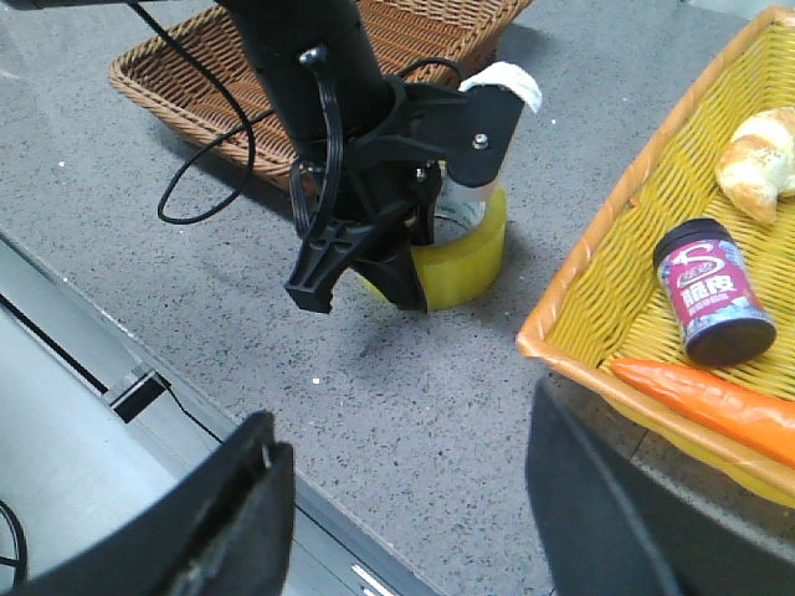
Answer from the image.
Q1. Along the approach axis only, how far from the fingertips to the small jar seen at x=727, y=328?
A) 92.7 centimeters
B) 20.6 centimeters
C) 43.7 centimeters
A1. B

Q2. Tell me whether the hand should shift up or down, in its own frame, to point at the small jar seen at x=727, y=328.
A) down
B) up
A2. A

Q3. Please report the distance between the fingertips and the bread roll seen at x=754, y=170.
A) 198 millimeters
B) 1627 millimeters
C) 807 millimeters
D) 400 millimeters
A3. D

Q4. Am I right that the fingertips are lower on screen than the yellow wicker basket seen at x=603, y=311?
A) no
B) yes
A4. B

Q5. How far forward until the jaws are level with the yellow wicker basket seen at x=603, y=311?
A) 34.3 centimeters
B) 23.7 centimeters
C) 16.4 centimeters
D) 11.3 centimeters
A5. B

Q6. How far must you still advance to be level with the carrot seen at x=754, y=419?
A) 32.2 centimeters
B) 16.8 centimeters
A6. B

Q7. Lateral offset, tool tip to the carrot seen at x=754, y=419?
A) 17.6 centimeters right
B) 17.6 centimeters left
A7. A

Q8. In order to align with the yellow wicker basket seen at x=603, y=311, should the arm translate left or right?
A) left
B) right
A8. B

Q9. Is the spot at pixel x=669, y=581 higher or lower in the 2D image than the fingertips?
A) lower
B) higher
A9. A

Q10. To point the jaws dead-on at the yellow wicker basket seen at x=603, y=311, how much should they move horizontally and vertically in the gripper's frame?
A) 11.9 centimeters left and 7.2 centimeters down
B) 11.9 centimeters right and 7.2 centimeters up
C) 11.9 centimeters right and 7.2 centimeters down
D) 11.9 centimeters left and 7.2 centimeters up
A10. C

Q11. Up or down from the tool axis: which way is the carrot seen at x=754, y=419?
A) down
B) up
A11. A

